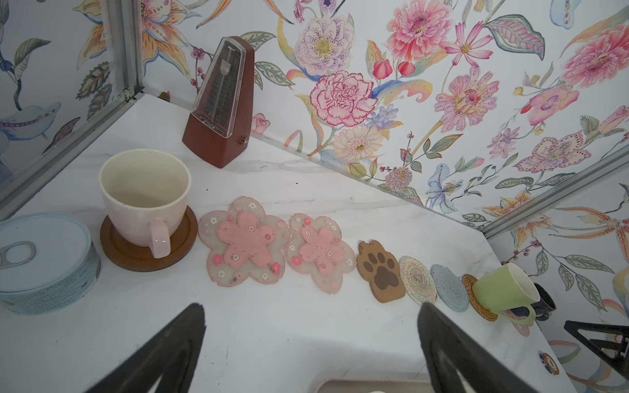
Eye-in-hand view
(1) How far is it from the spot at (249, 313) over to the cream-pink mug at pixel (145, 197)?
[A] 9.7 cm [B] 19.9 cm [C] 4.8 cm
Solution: [B] 19.9 cm
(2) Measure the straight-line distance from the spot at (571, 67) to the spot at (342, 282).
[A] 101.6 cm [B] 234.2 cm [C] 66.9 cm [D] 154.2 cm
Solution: [C] 66.9 cm
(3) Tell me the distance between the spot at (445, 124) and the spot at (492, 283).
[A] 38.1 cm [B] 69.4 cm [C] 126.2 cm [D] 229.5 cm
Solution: [A] 38.1 cm
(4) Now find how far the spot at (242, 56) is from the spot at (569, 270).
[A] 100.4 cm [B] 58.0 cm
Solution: [A] 100.4 cm
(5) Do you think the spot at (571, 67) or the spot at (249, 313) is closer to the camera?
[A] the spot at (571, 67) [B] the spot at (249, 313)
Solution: [B] the spot at (249, 313)
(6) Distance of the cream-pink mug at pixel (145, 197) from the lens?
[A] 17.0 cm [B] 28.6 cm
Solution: [B] 28.6 cm
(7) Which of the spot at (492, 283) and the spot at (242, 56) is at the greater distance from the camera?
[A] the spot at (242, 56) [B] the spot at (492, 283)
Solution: [B] the spot at (492, 283)
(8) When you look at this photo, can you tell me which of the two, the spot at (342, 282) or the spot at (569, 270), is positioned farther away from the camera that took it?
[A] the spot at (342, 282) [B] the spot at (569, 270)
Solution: [B] the spot at (569, 270)
